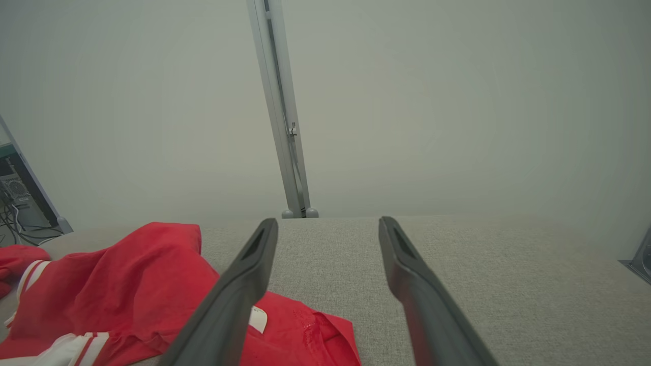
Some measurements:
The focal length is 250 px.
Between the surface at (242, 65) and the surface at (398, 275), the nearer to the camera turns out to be the surface at (398, 275).
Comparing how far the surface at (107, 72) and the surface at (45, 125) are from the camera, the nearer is the surface at (107, 72).
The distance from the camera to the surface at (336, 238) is 0.402 meters.
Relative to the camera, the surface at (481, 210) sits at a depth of 0.689 meters.
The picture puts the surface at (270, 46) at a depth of 0.611 meters.
